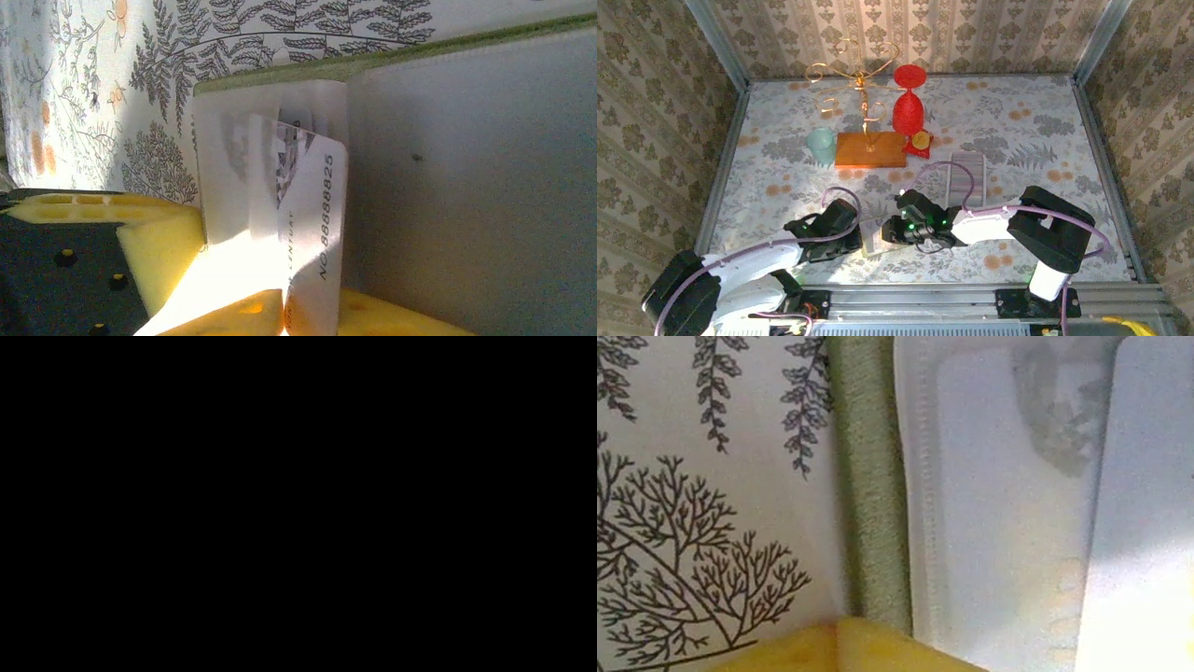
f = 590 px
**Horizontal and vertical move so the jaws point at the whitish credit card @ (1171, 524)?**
right by 5.6 cm, up by 1.5 cm

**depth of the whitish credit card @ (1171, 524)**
9.9 cm

